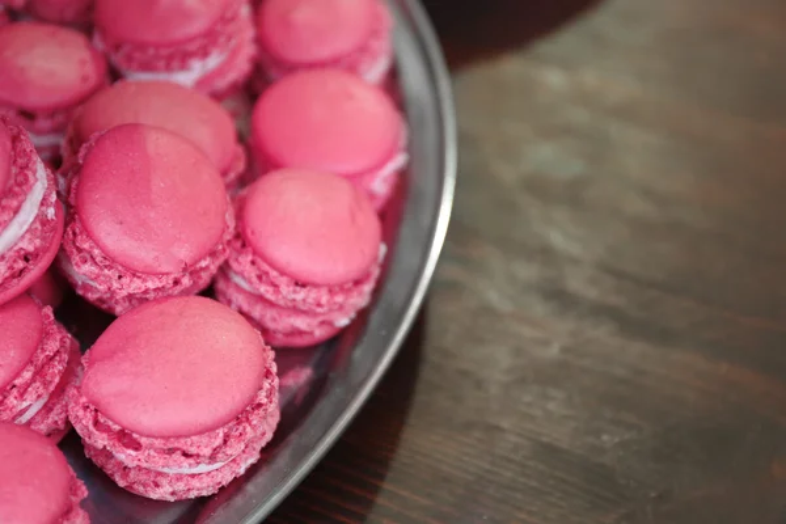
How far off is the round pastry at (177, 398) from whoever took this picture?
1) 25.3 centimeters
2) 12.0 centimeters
1)
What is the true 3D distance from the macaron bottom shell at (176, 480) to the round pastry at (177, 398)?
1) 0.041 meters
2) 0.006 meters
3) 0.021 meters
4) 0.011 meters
3)
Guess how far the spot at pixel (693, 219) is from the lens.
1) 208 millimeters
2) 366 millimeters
2)
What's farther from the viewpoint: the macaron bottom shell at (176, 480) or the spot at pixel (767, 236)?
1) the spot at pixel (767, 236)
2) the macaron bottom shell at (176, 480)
1)
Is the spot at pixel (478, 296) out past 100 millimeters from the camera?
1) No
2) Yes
2)
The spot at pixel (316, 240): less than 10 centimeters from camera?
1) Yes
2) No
2)
